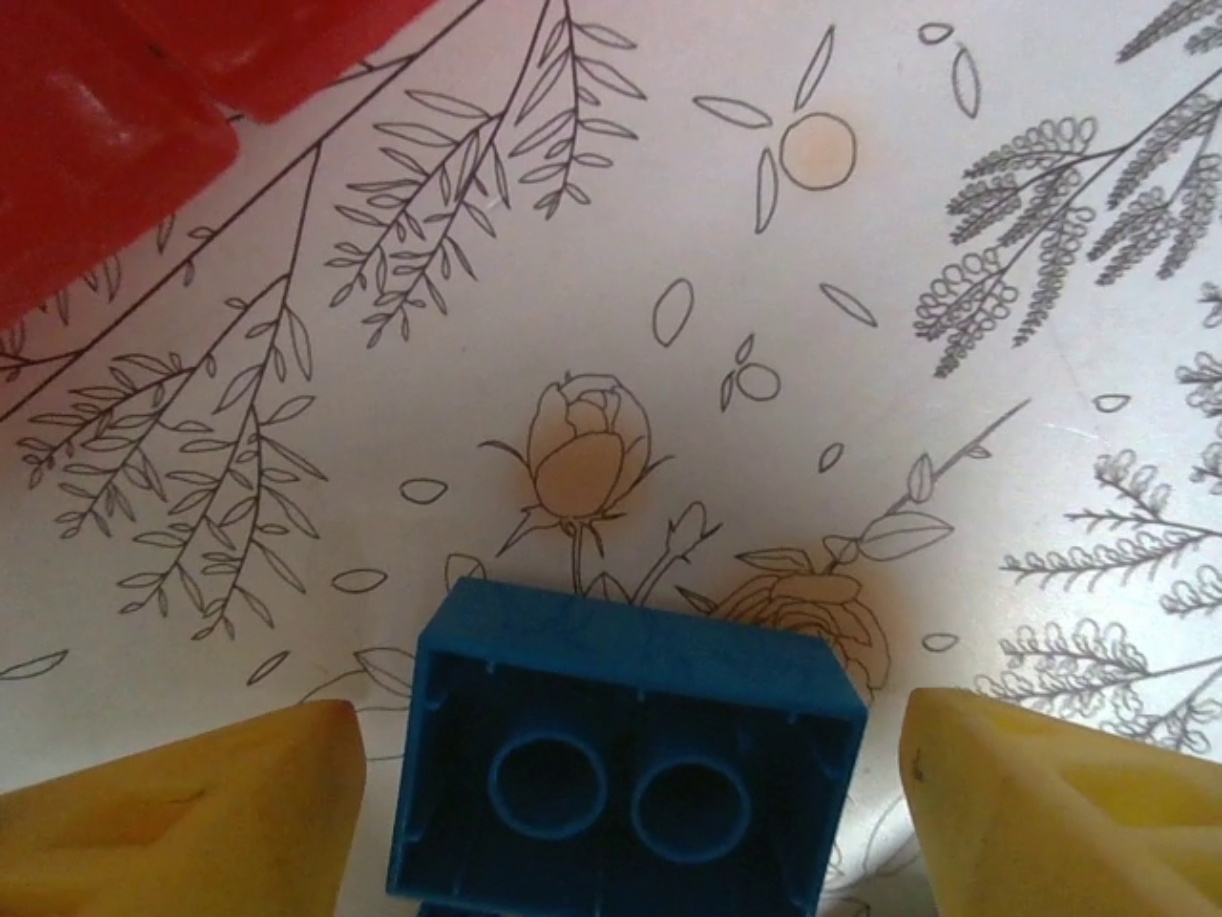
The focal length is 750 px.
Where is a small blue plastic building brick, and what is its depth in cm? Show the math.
Position in the image: (629, 774)
Edges: (408, 742), (843, 802)
Size in the image = √((843 - 408)² + (802 - 742)²) = 439 px
Physical size ≈ 4.7 cm
Depth = focal length · physical size / size in the image = 750 · 4.7 / 439 = 8.0 cm
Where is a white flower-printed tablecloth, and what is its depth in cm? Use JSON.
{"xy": [993, 172], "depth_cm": 8.9}
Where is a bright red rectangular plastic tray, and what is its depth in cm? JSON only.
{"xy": [96, 134], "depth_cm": 5.9}
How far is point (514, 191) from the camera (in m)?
0.091
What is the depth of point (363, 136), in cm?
9.0
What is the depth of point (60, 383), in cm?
9.7
